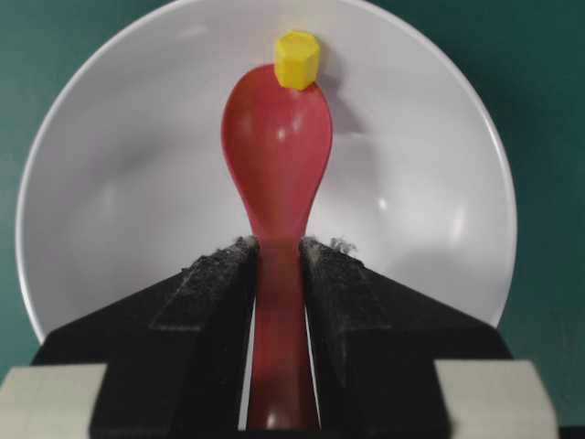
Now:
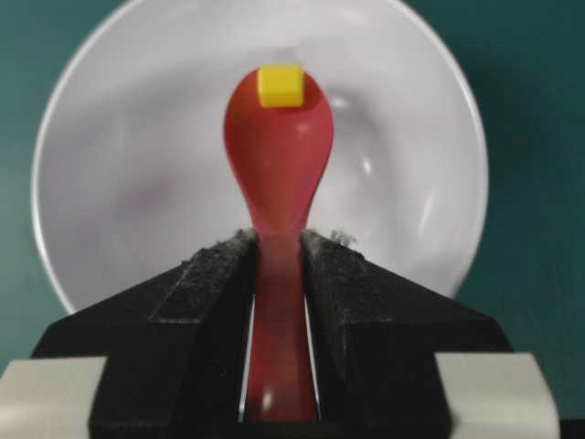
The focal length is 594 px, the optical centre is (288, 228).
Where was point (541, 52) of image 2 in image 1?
[563, 84]
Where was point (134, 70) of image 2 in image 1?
[126, 110]
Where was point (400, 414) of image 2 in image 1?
on the gripper
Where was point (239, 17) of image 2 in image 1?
[243, 55]
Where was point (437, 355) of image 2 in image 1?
on the gripper
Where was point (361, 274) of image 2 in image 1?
on the gripper
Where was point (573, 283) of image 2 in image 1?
[576, 331]
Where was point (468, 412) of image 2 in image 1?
on the gripper
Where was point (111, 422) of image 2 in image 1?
on the gripper
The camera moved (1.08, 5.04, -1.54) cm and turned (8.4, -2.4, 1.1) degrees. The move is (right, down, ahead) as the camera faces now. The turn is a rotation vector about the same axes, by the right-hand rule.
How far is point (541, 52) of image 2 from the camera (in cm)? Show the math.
In image 1: (563, 84)
Lens distortion: small
Corrected for the turn = (563, 84) rotated by (-8.4, 2.4, -1.1) degrees = (584, 166)
Shift in y = 166 − 52 = 114 px
Pixels from centre = 166 − 228 = -62 px
Depth = (focal length × move down − pixels from centre × move ahead) ÷ shift = (594 × 5.04 − (-62) × (-1.54)) ÷ 114 = (2993.76 − 95.48) ÷ 114 = 2898.28 ÷ 114 = 25.4 cm
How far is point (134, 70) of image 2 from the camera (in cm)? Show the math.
In image 1: (126, 110)
Lens distortion: small
Corrected for the turn = (126, 110) rotated by (-8.4, 2.4, -1.1) degrees = (154, 202)
Shift in y = 202 − 70 = 132 px
Pixels from centre = 202 − 228 = -26 px
Depth = (focal length × move down − pixels from centre × move ahead) ÷ shift = (594 × 5.04 − (-26) × (-1.54)) ÷ 132 = (2993.76 − 40.04) ÷ 132 = 2953.72 ÷ 132 = 22.4 cm
